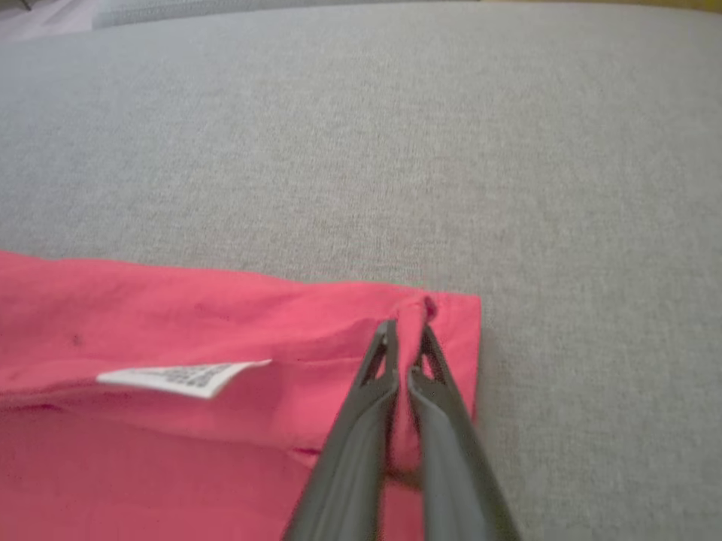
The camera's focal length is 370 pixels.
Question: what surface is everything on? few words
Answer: grey, fabric-like surface

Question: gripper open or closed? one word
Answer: Closed

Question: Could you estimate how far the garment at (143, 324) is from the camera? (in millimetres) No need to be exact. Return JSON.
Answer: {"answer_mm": 156}

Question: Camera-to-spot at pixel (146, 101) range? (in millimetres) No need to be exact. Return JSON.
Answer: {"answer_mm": 264}

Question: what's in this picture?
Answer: A gripper is pinching the edge of a pinkish-red piece of fabric with a white tag, lying on a grey textured surface.

